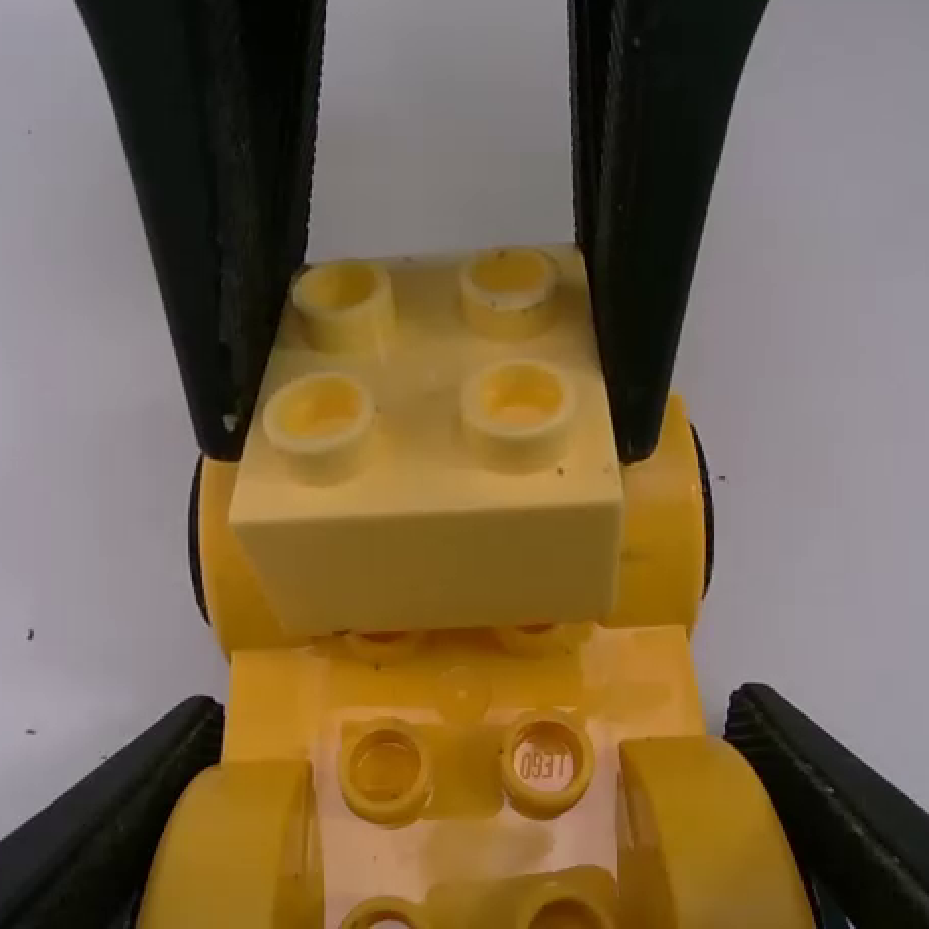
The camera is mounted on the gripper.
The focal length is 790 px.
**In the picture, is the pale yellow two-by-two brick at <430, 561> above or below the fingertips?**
above

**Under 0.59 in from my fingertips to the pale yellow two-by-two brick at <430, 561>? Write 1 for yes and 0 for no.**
0

